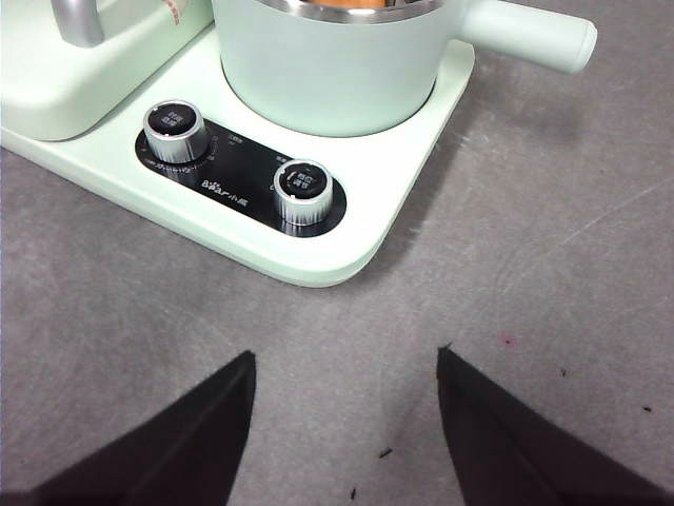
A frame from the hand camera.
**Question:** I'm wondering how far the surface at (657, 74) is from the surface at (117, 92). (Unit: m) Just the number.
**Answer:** 0.484

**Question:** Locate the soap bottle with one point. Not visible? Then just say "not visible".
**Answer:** not visible

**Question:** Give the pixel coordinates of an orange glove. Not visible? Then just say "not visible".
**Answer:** not visible

